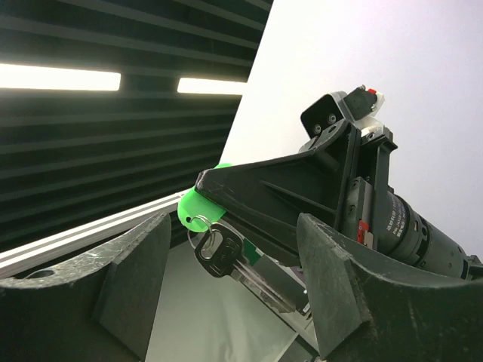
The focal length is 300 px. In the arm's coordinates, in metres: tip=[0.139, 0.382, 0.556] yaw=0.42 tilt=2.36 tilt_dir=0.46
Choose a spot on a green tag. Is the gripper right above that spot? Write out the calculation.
Green tag: at (193, 205)
Spot straight below the gripper: (234, 217)
Error right in the image ~ -0.011 m
Error up in the image ~ -0.002 m
Image right, in the arm's axes = (cos(yaw), sin(yaw)) = (cos(0.42), sin(0.42)) = (0.913, 0.408)
Image up, in the arm's axes = (-sin(yaw), cos(yaw)) = (-0.408, 0.913)
Move = error right * image right + error up * image up = -0.011 * (0.913, 0.408) + (-0.002) * (-0.408, 0.913) = (-0.009, -0.006) m
Goal = tip + move = (0.139, 0.382) + (-0.009, -0.006) = (0.130, 0.376) m
Length of the move = sqrt((-0.009)**2 + (-0.006)**2) = 0.011 m
Lined up (within 0.02 m)? 0.011 < 0.02, so yes
